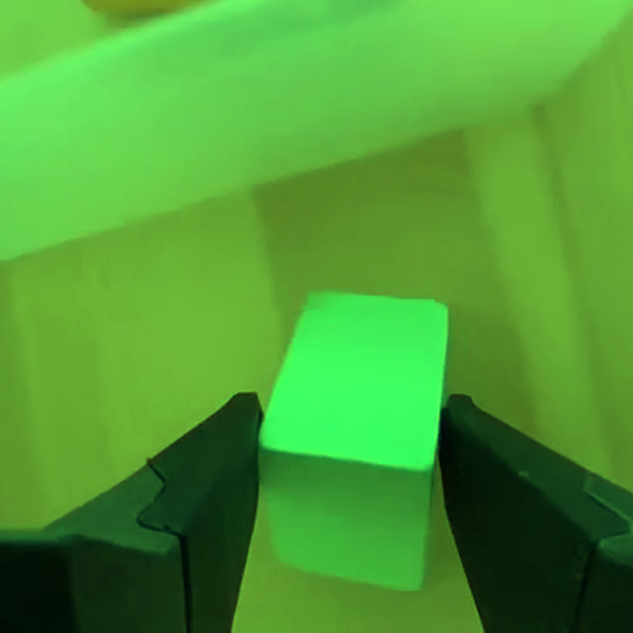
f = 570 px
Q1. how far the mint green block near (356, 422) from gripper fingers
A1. approx. 15 millimeters

